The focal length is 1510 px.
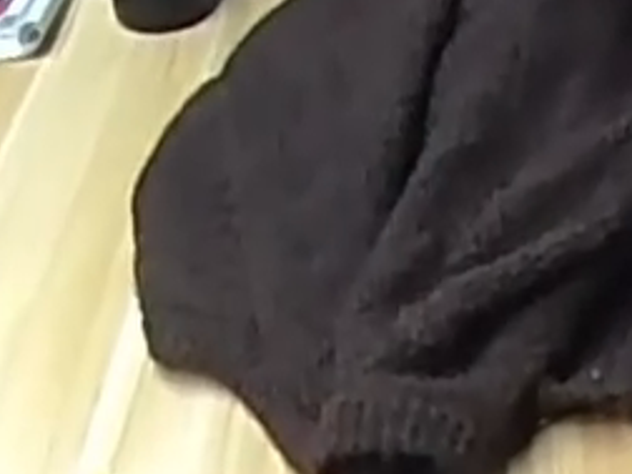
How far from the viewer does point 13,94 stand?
1208 mm

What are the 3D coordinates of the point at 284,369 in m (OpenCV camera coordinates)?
(-0.017, 0.072, 0.829)

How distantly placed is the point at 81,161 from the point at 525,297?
48.2 cm

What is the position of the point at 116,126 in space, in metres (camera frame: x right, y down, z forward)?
(-0.155, -0.086, 1.190)

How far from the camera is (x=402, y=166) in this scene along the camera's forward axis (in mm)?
847

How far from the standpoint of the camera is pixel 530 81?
873 millimetres

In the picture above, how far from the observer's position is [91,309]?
1228mm

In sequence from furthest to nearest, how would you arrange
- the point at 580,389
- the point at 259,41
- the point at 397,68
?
the point at 259,41 → the point at 397,68 → the point at 580,389

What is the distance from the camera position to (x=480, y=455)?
0.748 meters

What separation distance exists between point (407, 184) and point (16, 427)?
0.517m

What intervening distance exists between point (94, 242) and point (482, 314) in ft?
1.611

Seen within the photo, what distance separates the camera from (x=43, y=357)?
4.026 feet

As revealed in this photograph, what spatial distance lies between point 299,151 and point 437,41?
10.4 centimetres

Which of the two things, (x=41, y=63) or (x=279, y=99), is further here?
(x=41, y=63)

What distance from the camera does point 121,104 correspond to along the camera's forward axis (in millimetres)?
1195

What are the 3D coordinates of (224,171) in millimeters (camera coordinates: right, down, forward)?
(-55, -40, 920)

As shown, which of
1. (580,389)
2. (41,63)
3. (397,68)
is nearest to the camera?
(580,389)

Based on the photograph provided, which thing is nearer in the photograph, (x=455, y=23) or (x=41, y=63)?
(x=455, y=23)

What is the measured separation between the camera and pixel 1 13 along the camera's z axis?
3.955 ft

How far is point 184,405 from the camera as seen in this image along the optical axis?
85.9cm

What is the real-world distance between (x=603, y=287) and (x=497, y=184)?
0.082 metres

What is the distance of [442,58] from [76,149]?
1.311 feet
